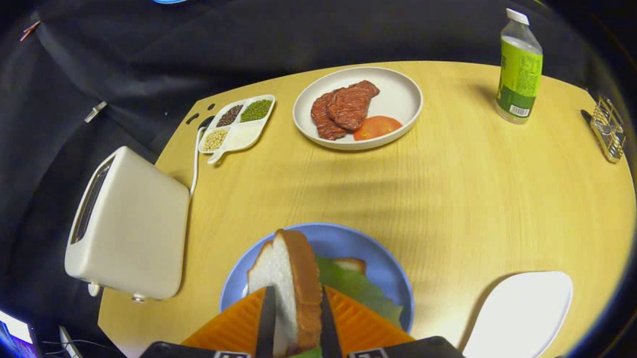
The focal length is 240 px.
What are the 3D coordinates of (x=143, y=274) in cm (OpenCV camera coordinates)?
(-22.5, 13.8, 22.2)

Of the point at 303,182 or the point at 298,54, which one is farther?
the point at 298,54

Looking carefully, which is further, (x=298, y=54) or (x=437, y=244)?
(x=298, y=54)

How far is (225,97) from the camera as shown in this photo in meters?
0.598

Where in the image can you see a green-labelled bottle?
(519,68)

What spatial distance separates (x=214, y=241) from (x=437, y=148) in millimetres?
338

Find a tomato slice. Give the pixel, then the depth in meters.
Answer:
[377,126], 0.322 meters

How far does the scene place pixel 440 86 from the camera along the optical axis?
0.352m

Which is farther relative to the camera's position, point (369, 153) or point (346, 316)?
point (369, 153)

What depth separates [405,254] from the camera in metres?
0.216

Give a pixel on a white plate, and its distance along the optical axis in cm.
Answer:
(400, 97), 35.1 cm

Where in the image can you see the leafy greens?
(358, 287)

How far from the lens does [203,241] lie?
311mm

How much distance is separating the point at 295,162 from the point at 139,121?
823 mm

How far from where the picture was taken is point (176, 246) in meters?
0.290

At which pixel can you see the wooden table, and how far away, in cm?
(442, 188), 24.7 cm

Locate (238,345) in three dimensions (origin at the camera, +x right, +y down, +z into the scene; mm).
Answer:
(-30, 76, 68)

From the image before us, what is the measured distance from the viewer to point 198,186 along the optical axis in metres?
0.391

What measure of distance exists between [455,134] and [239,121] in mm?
381

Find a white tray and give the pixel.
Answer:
(523, 319)

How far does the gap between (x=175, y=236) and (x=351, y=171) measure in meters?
0.274

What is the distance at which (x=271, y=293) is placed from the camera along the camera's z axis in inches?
4.85

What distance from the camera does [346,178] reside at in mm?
299
